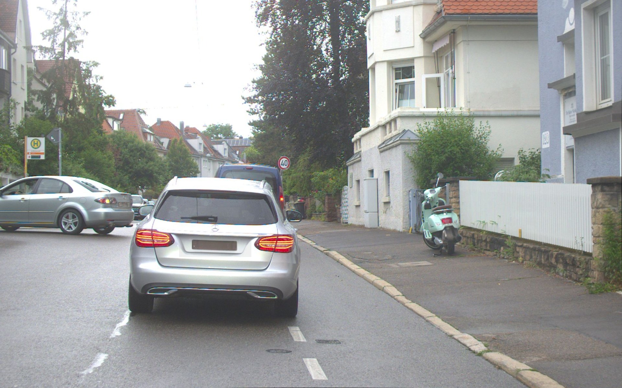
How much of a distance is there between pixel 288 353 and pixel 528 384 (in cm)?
250

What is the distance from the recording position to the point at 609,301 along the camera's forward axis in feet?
41.2

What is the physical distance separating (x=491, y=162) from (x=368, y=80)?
14309 millimetres

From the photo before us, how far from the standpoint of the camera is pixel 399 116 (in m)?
29.7

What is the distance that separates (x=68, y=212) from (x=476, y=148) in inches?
391

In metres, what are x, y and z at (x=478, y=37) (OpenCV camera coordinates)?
(4.40, -3.94, 28.77)

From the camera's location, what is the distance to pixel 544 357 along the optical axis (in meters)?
9.13

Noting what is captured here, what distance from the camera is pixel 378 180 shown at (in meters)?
31.7

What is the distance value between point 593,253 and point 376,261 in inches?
234

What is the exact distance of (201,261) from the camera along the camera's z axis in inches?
422

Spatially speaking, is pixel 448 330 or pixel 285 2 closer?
pixel 448 330

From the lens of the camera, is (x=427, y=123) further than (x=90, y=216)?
Yes

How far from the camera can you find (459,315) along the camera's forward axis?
1216 centimetres

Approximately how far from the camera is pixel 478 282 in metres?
15.3

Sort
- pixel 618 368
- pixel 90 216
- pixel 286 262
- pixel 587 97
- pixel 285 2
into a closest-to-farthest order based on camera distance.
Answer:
pixel 618 368 → pixel 286 262 → pixel 587 97 → pixel 90 216 → pixel 285 2

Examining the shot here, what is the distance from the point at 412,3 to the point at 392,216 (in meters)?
6.14

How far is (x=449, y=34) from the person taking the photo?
30.0 meters

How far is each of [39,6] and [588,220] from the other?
6888 cm

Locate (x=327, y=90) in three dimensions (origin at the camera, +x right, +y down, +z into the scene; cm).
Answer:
(70, -372, 4164)

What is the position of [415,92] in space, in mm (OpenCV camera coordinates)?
(3345, -3035, 34876)

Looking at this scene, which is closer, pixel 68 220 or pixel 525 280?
pixel 525 280

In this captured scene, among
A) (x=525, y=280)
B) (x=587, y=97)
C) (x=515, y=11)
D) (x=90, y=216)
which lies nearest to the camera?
(x=525, y=280)

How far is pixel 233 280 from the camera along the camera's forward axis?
10.7 metres
